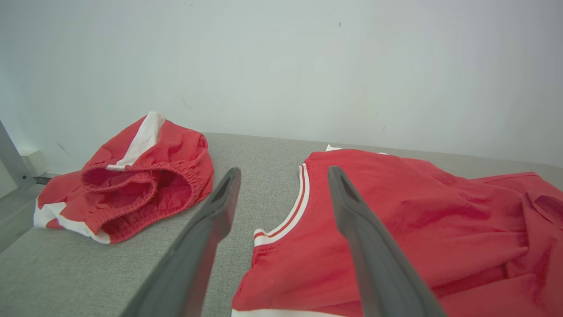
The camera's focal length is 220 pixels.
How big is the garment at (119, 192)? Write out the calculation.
True size ~ 20.5 cm
Edge pixels: (65, 228), (204, 138)
Size in the image = sqrt((204 - 65)**2 + (228 - 138)**2) = 166 px
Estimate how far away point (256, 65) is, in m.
0.57
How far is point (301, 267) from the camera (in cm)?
19.1
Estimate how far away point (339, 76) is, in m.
0.57
